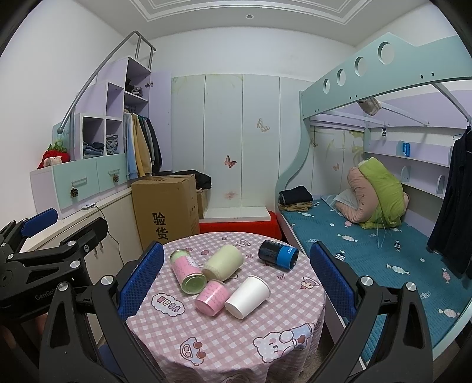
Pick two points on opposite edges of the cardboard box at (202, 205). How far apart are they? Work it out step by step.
Actual span ≈ 27.2 cm
Edges: (202, 189), (202, 218)
Span in pixels = 218 − 189 = 29 px
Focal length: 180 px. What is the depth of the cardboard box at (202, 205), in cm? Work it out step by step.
Distance = focal length × actual span / span in pixels = 180 × 27.2 / 29 = 168.8 cm
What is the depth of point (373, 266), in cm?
76.1
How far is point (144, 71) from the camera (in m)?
1.445
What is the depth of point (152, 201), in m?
1.221
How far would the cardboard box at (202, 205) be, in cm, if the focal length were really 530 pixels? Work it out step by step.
Distance = focal length × actual span / span in pixels = 530 × 27.2 / 29 = 497.1 cm
